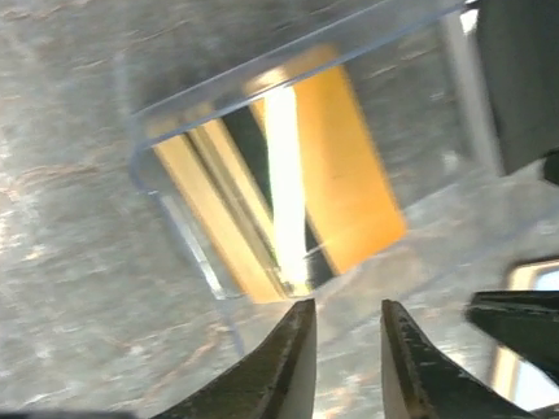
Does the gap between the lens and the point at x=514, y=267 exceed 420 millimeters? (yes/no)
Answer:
no
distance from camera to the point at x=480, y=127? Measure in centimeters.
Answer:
25.4 centimeters
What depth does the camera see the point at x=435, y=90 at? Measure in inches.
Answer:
9.9 inches
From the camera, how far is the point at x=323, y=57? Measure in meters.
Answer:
0.217 meters
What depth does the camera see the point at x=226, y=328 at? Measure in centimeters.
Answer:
26.1 centimeters
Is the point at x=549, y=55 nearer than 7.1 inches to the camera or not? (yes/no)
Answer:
no
